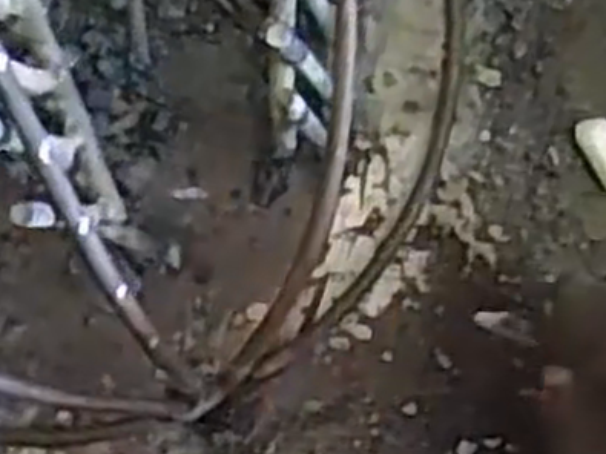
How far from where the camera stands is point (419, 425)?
340 mm

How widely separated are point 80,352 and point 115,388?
0.014m

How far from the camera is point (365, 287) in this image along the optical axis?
0.346 m

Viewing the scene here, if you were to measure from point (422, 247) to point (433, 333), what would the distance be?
2.6 centimetres

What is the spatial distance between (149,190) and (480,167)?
0.097 meters

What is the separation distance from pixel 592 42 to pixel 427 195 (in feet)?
0.230

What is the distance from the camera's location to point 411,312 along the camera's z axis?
0.348m

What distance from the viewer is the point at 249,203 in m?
0.355

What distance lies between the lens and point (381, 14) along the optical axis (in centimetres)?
36.0

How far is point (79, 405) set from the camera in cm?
35.0

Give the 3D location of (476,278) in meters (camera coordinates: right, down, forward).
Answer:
(0.051, 0.015, 0.348)

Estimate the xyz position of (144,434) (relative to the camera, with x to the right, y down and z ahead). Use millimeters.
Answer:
(-44, 59, 348)

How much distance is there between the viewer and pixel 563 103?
0.353 meters

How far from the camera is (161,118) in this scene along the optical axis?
0.359 meters

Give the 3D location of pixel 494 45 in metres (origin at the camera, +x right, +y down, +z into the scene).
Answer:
(0.058, -0.055, 0.355)

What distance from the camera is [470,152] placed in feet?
1.158

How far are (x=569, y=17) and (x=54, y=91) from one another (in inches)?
5.97
